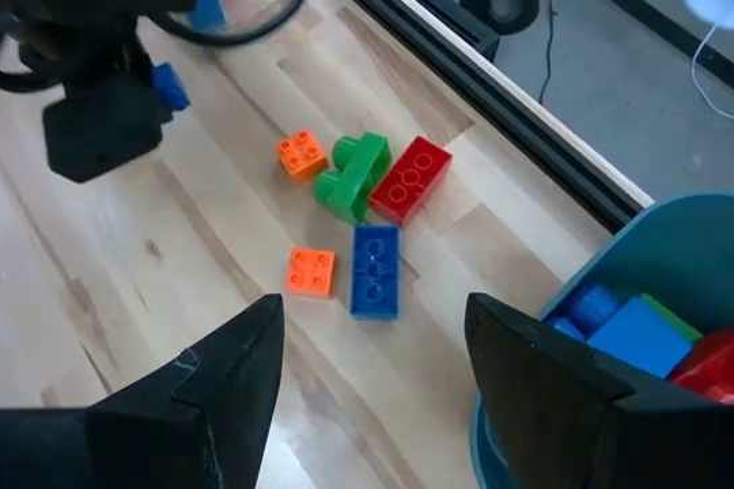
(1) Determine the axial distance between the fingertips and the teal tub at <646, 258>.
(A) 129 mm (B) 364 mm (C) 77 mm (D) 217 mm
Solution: A
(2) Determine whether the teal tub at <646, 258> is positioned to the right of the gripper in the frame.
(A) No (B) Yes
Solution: B
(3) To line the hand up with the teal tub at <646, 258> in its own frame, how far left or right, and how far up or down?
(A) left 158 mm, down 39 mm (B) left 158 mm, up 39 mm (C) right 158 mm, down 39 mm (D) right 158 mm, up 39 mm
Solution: C
